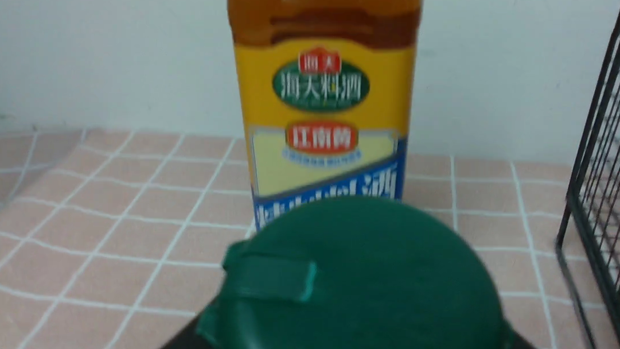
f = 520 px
[INFO] depth to the tall amber bottle near x=324, y=107 (millimeters): 202
[INFO] depth to the green-capped shaker jar near x=367, y=292 (millimeters): 67
[INFO] depth to the point at x=128, y=319 (millimeters): 305
